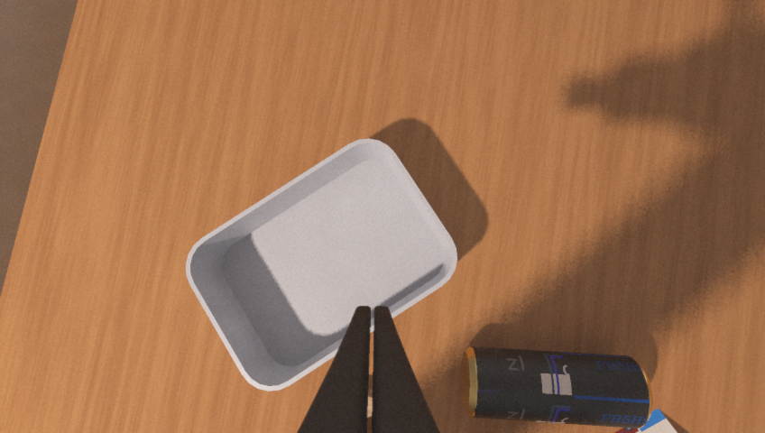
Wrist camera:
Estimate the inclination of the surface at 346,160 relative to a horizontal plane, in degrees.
About 90°
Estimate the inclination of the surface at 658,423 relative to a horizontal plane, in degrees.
About 26°
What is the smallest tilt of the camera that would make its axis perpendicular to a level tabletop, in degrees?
About 6°
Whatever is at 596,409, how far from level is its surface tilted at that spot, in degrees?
About 18°
